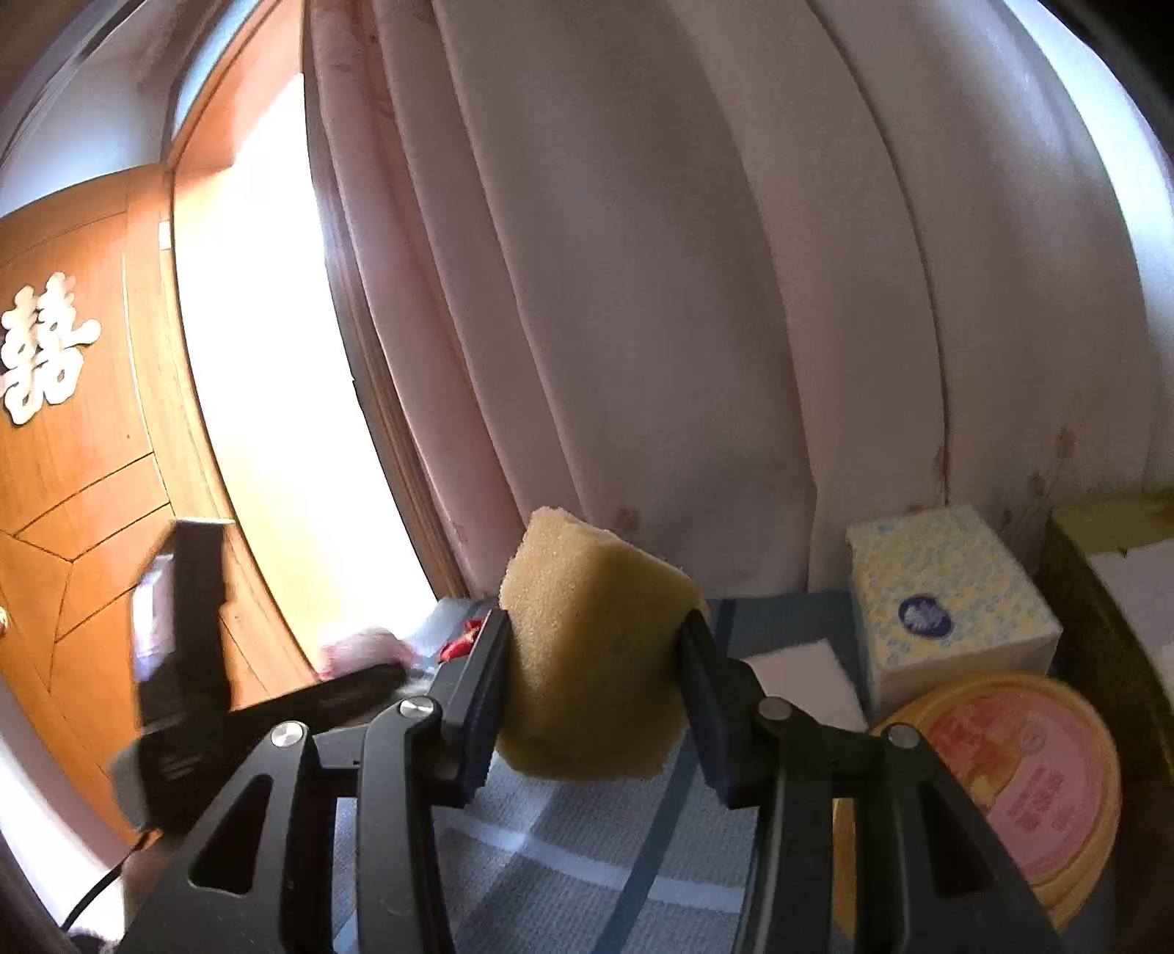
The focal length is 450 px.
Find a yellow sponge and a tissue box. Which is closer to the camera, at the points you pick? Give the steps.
Yellow sponge: pixel (596, 610), depth: about 10.4 cm
Tissue box: pixel (947, 604), depth: about 15.1 cm
Depths: 10.4 < 15.1
Closer: yellow sponge
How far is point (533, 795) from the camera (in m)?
0.183
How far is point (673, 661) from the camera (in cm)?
10.9
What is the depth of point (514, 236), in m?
0.214
